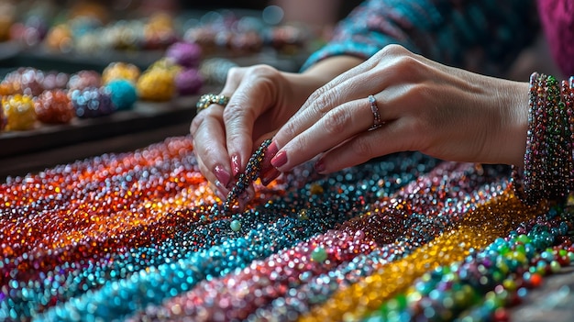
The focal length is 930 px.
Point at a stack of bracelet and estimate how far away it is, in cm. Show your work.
Position in the image: (547, 141)
Opposite edges: (537, 202), (553, 76)
Span in the image = √((553 - 537)² + (202 - 76)²) = 127 px
Actual span ≈ 6.7 cm
Depth = focal length · actual span / span in the image = 930 · 6.7 / 127 = 49.1 cm
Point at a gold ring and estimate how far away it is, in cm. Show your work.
Position in the image: (375, 114)
Opposite edges: (372, 95), (377, 127)
Span in the image = √((377 - 372)² + (127 - 95)²) = 32 px
Actual span ≈ 1.7 cm
Depth = focal length · actual span / span in the image = 930 · 1.7 / 32 = 49.4 cm
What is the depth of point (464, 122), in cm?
48.7
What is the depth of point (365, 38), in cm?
67.5
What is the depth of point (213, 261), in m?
0.44
